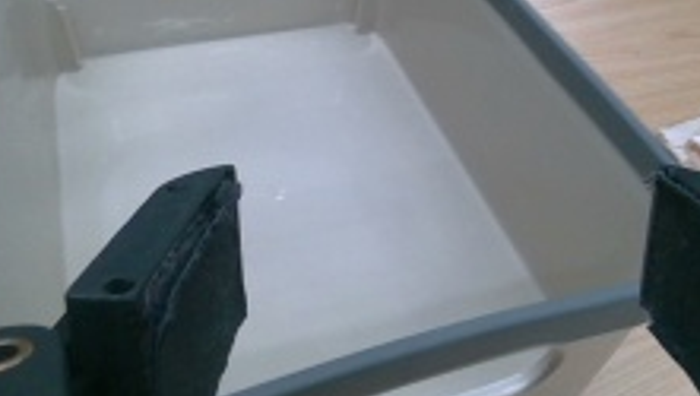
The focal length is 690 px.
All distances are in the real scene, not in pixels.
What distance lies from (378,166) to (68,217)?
5.20 inches

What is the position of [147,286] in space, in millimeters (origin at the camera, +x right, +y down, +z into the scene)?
(-20, 9, 71)

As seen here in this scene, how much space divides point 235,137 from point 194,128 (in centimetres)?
2.0

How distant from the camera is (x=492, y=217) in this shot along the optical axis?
0.293 m

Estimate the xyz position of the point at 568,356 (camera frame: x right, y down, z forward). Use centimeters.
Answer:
(5.8, 4.2, 18.2)

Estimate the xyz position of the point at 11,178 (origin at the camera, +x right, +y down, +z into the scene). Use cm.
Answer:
(-10.4, -0.6, 21.3)

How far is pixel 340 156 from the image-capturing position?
1.029 feet

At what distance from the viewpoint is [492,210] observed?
0.962 feet

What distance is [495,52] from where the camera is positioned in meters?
0.272

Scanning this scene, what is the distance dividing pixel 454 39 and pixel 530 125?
0.216ft

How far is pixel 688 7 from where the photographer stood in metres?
0.438

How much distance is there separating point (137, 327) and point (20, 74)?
230 millimetres

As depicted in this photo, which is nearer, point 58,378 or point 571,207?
point 58,378

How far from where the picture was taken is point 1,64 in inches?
9.27

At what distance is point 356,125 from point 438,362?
0.620 ft

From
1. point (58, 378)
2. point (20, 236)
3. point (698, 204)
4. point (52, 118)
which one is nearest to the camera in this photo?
point (58, 378)

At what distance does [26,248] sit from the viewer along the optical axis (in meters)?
0.213

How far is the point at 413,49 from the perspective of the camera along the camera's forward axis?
0.344 metres

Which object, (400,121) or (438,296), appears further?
(400,121)

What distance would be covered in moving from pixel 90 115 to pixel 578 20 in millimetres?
287

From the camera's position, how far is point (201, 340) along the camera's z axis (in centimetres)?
8.3

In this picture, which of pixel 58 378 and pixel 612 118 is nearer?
pixel 58 378

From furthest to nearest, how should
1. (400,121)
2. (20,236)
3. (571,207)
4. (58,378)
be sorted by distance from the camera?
(400,121), (571,207), (20,236), (58,378)
